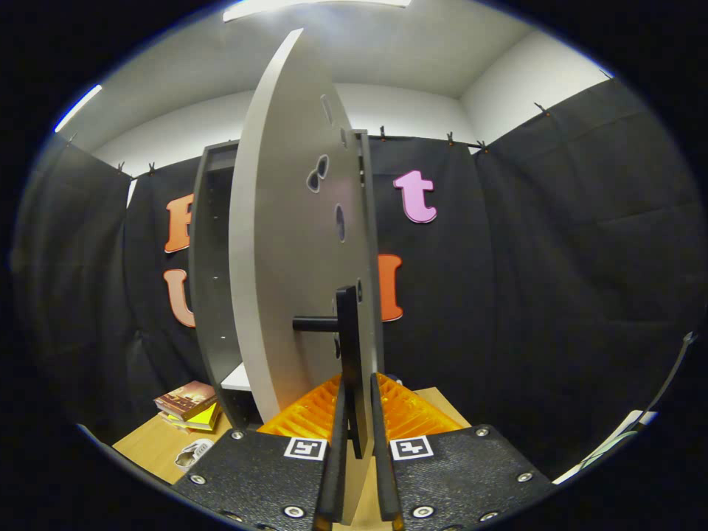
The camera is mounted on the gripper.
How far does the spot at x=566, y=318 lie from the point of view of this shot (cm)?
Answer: approx. 59.0 centimetres
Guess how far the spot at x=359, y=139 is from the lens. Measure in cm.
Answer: approx. 42.9 centimetres
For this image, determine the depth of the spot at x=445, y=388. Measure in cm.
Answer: approx. 87.9 centimetres
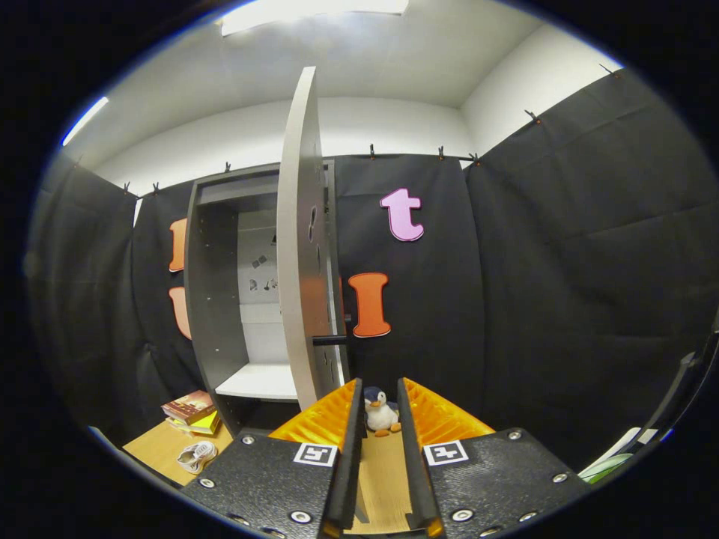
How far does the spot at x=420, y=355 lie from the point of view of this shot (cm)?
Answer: approx. 93.8 centimetres
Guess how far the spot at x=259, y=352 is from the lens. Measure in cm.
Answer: approx. 72.9 centimetres
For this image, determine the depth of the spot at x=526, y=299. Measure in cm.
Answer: approx. 76.5 centimetres
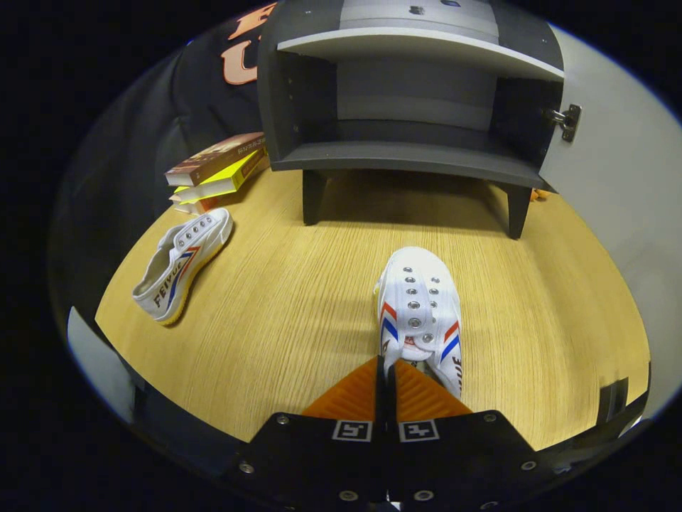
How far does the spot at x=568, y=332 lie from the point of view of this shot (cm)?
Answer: approx. 15.8 centimetres
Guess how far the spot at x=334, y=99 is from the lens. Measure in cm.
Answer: approx. 37.7 centimetres
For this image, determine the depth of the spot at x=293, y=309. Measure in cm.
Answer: approx. 24.1 centimetres
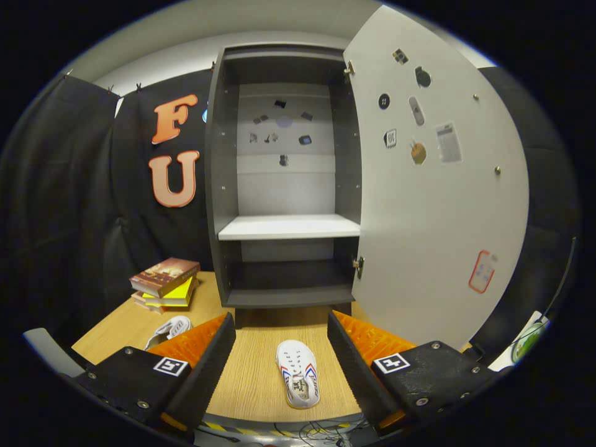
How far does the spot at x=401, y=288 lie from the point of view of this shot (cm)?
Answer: approx. 28.5 centimetres
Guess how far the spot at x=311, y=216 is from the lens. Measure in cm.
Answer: approx. 63.9 centimetres
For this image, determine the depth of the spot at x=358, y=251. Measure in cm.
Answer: approx. 45.3 centimetres
